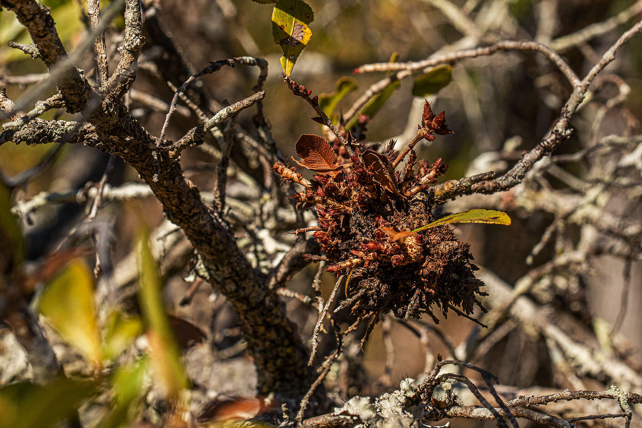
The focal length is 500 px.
**How far back from the lens is the thin twig located at (475, 54)? Roughly is fine.**
0.31 meters

**The dry plant debris is how far from the camera? Roughly is fine.**
0.21 meters

**Which is the more faraway one, the reddish-brown leaf located at (234, 408) or pixel (380, 293)?**
the reddish-brown leaf located at (234, 408)

**distance camera pixel (62, 290)
Roughly is fine.**
0.22 meters

